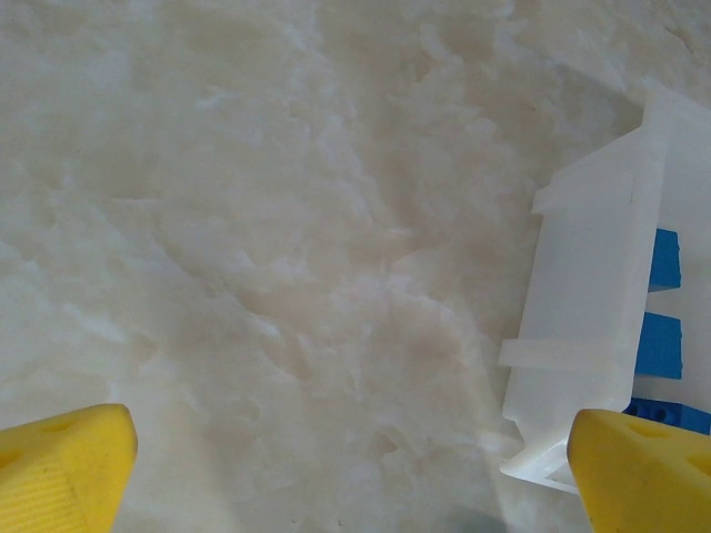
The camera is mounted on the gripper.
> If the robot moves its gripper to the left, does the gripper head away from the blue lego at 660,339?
Yes.
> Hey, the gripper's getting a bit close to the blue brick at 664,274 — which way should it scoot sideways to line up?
Right.
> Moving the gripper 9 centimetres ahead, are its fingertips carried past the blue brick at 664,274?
No.
